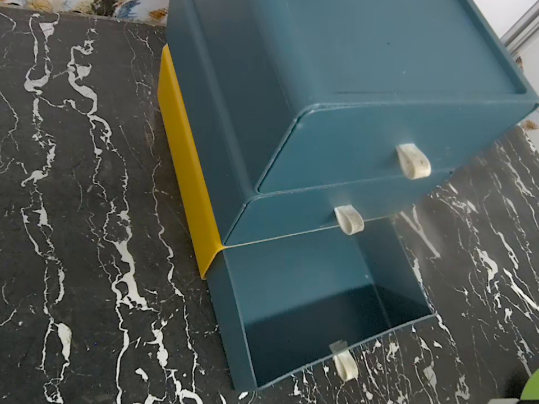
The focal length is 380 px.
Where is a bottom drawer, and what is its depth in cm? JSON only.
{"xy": [311, 290], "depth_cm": 38.0}
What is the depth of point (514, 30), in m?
0.718
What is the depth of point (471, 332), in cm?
43.8
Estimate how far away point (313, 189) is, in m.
0.244
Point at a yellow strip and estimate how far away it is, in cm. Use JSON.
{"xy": [177, 126], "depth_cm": 34.5}
